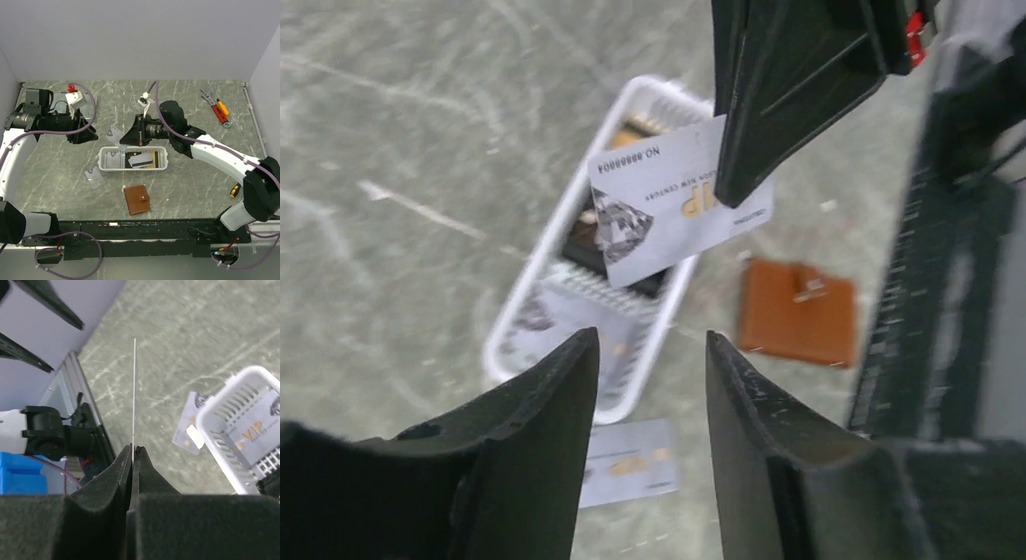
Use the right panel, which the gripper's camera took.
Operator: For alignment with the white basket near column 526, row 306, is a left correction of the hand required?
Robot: yep
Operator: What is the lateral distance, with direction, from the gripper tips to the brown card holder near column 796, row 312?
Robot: 11 centimeters to the right.
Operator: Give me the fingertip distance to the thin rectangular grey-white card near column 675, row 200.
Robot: It measures 7 centimeters.
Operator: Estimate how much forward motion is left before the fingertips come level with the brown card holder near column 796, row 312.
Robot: Around 17 centimeters forward.
